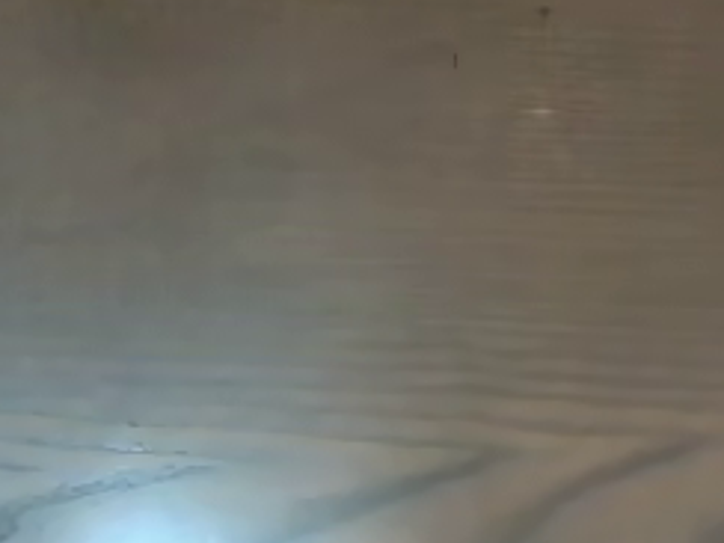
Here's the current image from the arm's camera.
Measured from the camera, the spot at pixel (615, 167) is 37.3 centimeters away.
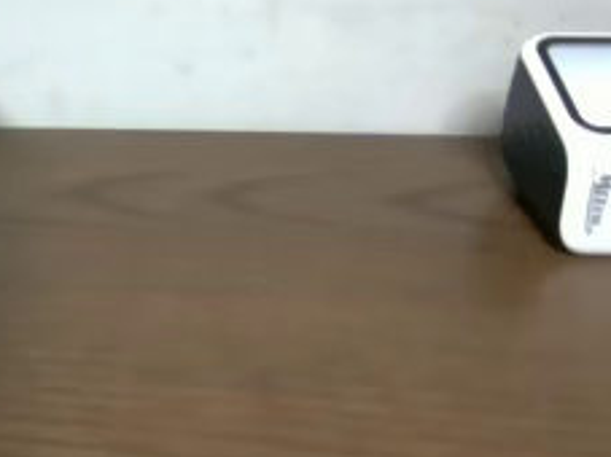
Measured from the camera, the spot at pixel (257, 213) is 51.9 centimeters away.
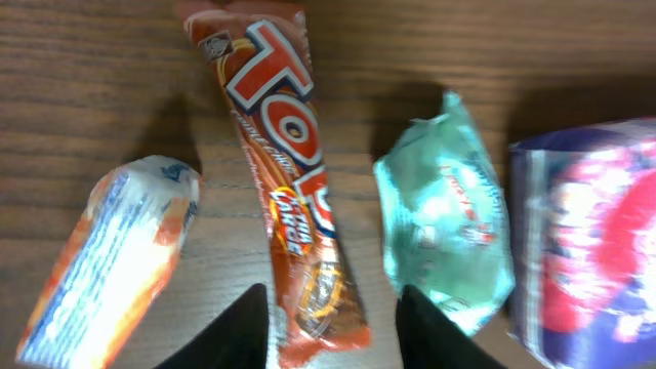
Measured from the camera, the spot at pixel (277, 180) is 14.5 centimeters away.
